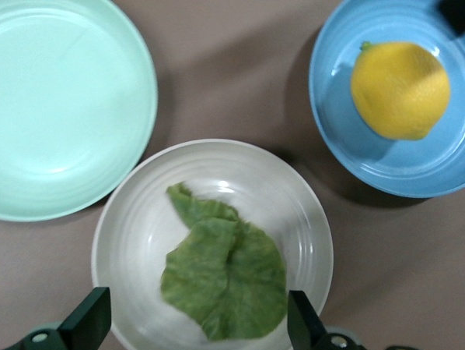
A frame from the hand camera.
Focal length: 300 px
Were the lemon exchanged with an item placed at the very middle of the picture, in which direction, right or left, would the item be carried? right
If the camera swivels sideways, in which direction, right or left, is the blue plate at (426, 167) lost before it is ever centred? left
